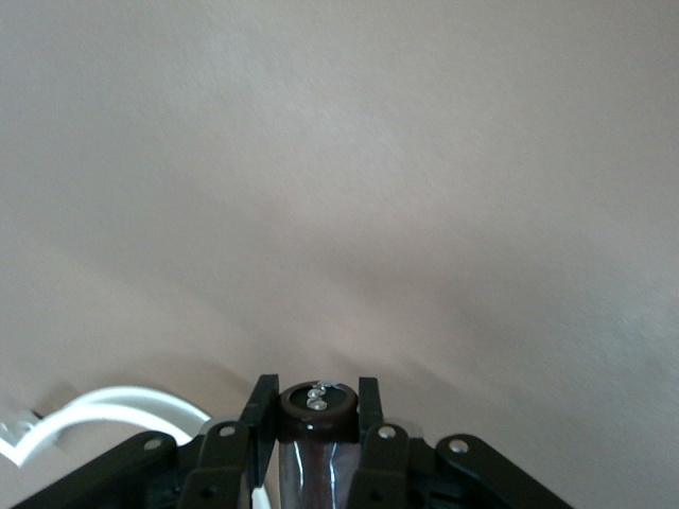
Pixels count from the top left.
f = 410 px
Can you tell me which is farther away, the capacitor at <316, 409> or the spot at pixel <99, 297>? The spot at pixel <99, 297>.
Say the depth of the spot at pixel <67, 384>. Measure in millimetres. About 251 mm.
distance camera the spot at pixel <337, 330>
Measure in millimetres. The spot at pixel <337, 330> sits about 215 mm away.
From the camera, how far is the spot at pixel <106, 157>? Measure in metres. 0.227 m from the camera.
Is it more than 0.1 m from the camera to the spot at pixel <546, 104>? Yes.
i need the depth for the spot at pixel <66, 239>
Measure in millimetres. I'd say 238 mm.
